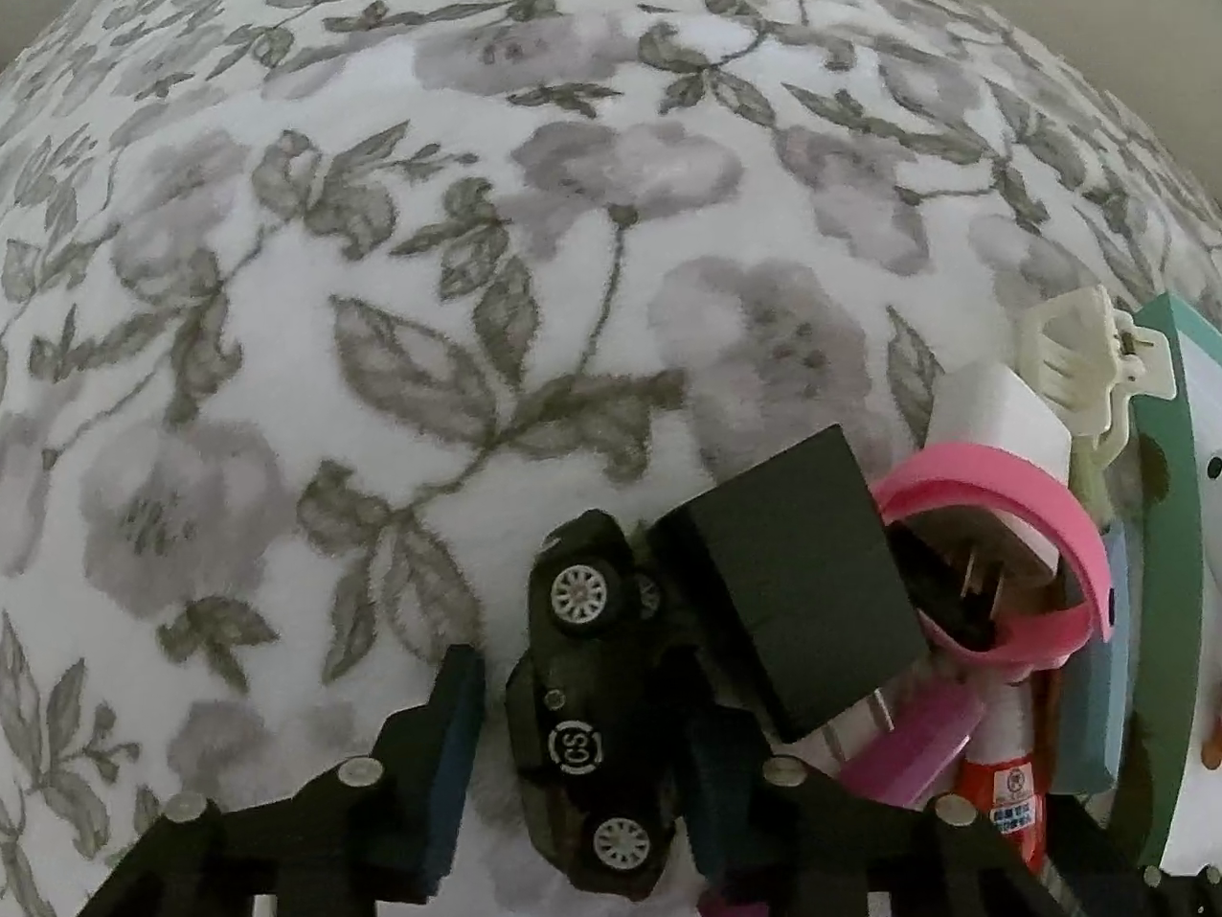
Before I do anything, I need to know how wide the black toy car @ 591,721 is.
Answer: Around 1.1 inches across.
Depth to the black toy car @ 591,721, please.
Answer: Looks like 3.8 inches.
